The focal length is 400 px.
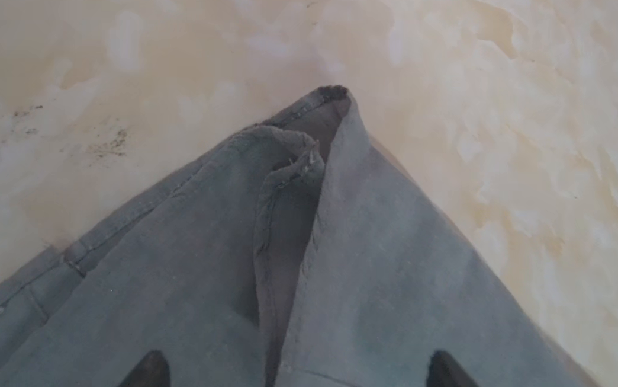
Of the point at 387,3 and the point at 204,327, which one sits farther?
the point at 387,3

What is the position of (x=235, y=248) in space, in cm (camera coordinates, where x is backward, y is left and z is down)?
(-16.4, 3.1, 2.0)

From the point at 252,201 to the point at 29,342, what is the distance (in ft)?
0.290

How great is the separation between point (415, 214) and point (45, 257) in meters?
0.146

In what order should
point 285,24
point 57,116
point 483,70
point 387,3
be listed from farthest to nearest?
1. point 483,70
2. point 387,3
3. point 285,24
4. point 57,116

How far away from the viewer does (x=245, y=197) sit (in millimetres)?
167

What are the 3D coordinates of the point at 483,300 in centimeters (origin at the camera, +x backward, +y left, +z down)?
(-18.5, -7.7, 4.3)

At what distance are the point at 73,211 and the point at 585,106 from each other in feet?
0.982

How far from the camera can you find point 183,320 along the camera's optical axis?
0.154 m

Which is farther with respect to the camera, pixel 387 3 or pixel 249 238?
pixel 387 3

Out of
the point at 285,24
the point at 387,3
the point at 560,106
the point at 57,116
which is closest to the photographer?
the point at 57,116

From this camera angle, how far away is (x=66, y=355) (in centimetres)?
14.0

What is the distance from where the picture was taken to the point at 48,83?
0.481 feet

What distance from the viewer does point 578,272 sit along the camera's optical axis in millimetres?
240

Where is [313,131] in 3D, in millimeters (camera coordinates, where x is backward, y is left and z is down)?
(-172, -1, -26)

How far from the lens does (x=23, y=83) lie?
0.471 ft

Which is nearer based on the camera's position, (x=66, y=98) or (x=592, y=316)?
(x=66, y=98)

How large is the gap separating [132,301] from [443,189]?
0.153 m

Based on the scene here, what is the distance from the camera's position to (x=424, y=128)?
0.211 meters

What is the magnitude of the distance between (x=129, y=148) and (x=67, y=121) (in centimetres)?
2.4

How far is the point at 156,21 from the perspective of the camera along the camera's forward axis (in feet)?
0.539

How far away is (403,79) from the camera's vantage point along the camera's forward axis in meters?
0.210

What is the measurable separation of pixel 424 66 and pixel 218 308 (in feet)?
0.515
